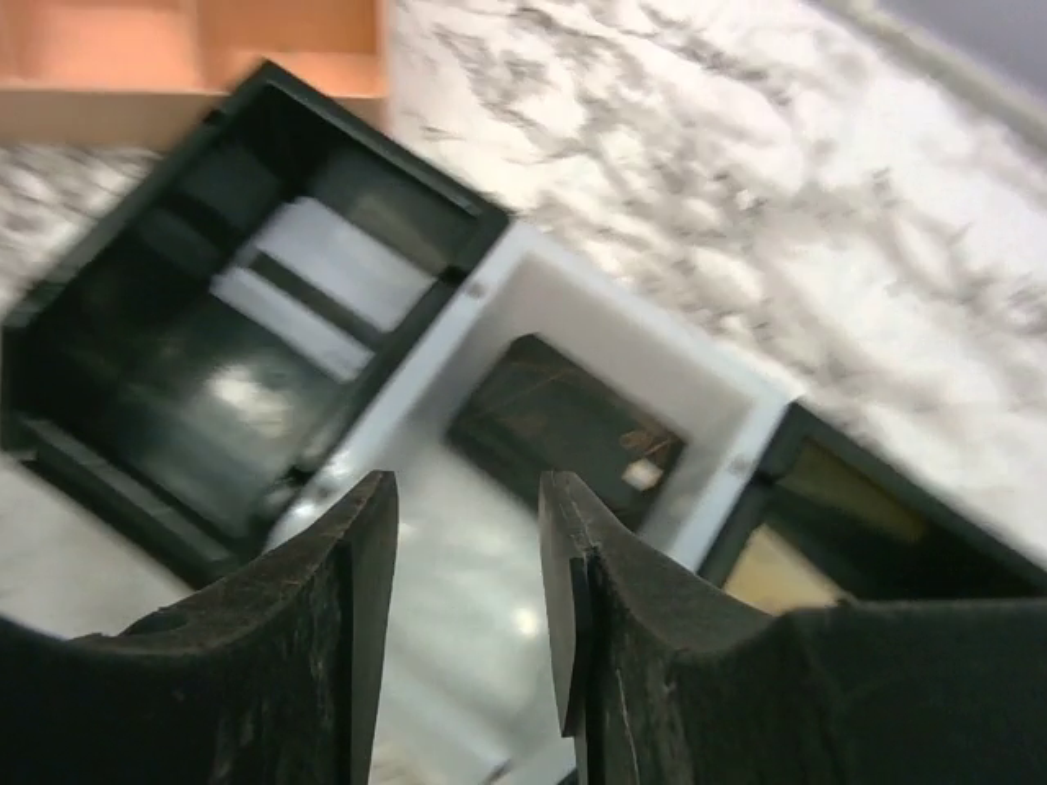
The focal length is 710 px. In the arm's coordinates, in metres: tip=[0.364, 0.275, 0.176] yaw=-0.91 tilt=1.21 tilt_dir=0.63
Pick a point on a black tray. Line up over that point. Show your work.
Black tray: pixel (205, 350)
Where the gripper would land: (453, 564)
Gap right in the picture: about -0.111 m
Gap up in the picture: about 0.092 m
Picture right, in the arm's axes = (cos(yaw), sin(yaw)) = (cos(-0.91), sin(-0.91)) = (0.614, -0.790)
Picture up, in the arm's axes = (-sin(yaw), cos(yaw)) = (0.790, 0.614)
Move = gap right * picture right + gap up * picture up = -0.111 * (0.614, -0.790) + 0.092 * (0.790, 0.614) = (0.005, 0.144) m
Target = tip + move = (0.364, 0.275) + (0.005, 0.144) = (0.369, 0.419) m
Distance to move = sqrt(0.005^2 + 0.144^2) = 0.144 m
Lined up to begin with (within 0.02 m)? 0.144 >= 0.02, so no
